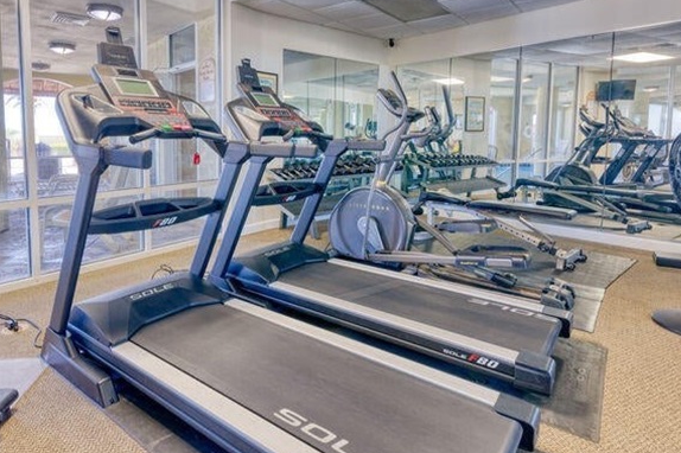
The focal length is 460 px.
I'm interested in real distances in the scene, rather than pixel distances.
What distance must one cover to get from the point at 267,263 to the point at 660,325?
8.51 feet

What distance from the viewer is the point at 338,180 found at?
6.22m

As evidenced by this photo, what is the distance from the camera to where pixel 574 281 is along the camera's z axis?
14.2 feet

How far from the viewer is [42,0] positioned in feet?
14.4

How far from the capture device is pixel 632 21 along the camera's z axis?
544 centimetres

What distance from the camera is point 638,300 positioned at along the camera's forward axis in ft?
12.9

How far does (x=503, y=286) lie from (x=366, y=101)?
15.7 ft

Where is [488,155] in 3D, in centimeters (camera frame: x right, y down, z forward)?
(218, -116, 744)

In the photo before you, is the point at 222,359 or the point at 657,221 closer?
the point at 222,359

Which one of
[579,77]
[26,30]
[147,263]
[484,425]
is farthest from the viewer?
[579,77]

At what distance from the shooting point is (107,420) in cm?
200

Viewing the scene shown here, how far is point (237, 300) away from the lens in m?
2.85

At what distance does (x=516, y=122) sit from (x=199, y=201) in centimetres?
559

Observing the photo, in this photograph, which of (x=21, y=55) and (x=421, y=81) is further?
(x=421, y=81)

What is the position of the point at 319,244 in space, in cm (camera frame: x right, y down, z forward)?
(-29, 17, 520)

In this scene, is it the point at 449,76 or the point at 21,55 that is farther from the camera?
the point at 449,76

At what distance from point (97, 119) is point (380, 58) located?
6324 mm

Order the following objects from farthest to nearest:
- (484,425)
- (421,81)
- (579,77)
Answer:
(421,81) > (579,77) > (484,425)

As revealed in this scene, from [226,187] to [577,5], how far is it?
5265 millimetres

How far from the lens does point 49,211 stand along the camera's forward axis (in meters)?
3.63

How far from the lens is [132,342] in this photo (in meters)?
2.19

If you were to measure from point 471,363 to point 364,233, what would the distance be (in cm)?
156

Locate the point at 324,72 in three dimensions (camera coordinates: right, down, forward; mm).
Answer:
(-302, -2383, 6774)
